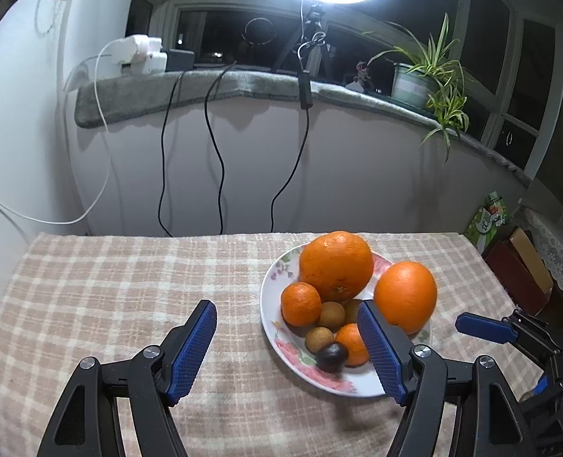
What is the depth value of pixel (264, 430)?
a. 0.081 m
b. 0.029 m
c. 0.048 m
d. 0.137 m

d.

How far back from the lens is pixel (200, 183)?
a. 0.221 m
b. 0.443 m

b.

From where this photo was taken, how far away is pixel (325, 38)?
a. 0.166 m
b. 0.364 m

b.

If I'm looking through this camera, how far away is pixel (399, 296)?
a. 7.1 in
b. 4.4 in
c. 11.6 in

a.

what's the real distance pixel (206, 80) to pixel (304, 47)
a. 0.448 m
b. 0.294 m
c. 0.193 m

c.

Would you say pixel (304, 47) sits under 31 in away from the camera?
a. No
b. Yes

b.

